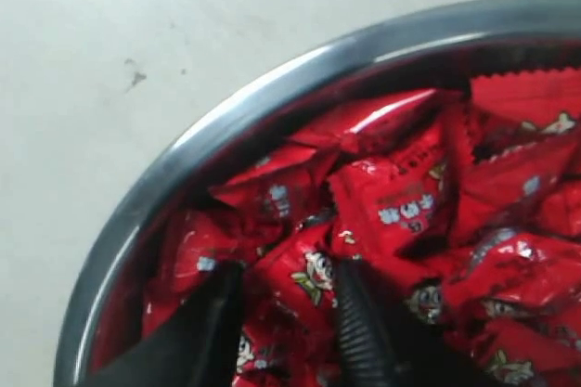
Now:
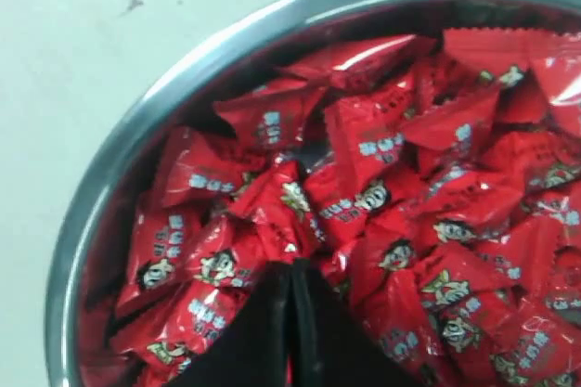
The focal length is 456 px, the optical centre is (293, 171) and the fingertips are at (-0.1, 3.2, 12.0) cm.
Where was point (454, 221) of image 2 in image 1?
[505, 302]
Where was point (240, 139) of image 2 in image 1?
[248, 216]
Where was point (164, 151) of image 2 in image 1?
[167, 236]
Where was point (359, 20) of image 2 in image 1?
[373, 77]
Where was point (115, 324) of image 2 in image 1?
out of view
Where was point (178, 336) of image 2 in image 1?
out of view
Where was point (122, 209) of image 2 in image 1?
[127, 300]
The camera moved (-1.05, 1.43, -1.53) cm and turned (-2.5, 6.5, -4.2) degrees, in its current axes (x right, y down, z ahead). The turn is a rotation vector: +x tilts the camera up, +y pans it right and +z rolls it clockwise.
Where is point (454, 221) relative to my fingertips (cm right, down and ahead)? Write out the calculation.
Same point in image 1: (505, 302)
Lens distortion: small
With the camera's turn undone = (505, 302) rotated by (2.5, -6.5, 4.2) degrees = (434, 288)
Disparity in y = 288 − 221 = 67 px
Pixels from centre = 288 − 171 = 117 px
Depth = (focal length × move down − pixels from centre × move ahead) ÷ disparity = (456 × 1.43 − 117 × (-1.53)) ÷ 67 = (652.08 − (-179.01)) ÷ 67 = 831.09 ÷ 67 = 12.4 cm
Right of the camera = (x − centre x) × depth ÷ focal length = (454 − 293) × 12.4 ÷ 456 = 4.4 cm
Down from the camera = (y − centre y) × depth ÷ focal length = (221 − 171) × 12.4 ÷ 456 = 1.4 cm
From the fingertips = (right, down, depth) − fingertips = (4.4, 1.4, 12.4) − (-0.1, 3.2, 12.0) = (4.5, -1.8, 0.4) cm
Between the fingers? maybe
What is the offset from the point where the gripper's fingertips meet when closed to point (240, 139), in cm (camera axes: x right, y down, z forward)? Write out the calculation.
Same point in image 1: (248, 216)
Lens distortion: small
With the camera's turn undone = (248, 216) rotated by (2.5, -6.5, 4.2) degrees = (193, 191)
Disparity in y = 191 − 139 = 52 px
Pixels from centre = 191 − 171 = 20 px
Depth = (focal length × move down − pixels from centre × move ahead) ÷ disparity = (456 × 1.43 − 20 × (-1.53)) ÷ 52 = (652.08 − (-30.6)) ÷ 52 = 682.68 ÷ 52 = 13.1 cm
Right of the camera = (x − centre x) × depth ÷ focal length = (240 − 293) × 13.1 ÷ 456 = -1.5 cm
Down from the camera = (y − centre y) × depth ÷ focal length = (139 − 171) × 13.1 ÷ 456 = -0.9 cm
From the fingertips = (right, down, depth) − fingertips = (-1.5, -0.9, 13.1) − (-0.1, 3.2, 12.0) = (-1.4, -4.1, 1.1) cm
Between the fingers? no
